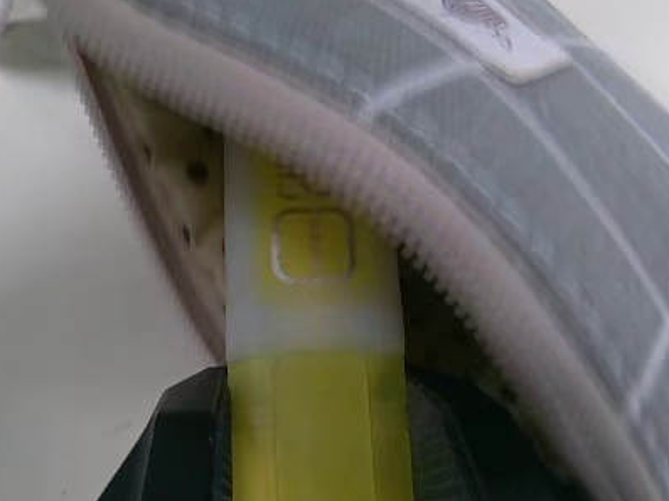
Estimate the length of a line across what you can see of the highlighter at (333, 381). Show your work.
Actual size ≈ 2.3 cm
Edge pixels: (228, 384), (405, 380)
Size in the image = √((405 − 228)² + (384 − 380)²) = 177 px
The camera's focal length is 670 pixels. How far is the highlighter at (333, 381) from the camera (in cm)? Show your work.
Distance = focal length × actual size ÷ size in the image = 670 × 2.3 ÷ 177 = 8.7 cm
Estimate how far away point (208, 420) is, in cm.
7.7
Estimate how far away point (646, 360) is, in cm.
7.2
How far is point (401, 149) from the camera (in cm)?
6.6
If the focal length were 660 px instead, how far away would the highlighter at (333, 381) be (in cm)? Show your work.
Distance = focal length × actual size ÷ size in the image = 660 × 2.3 ÷ 177 = 8.6 cm
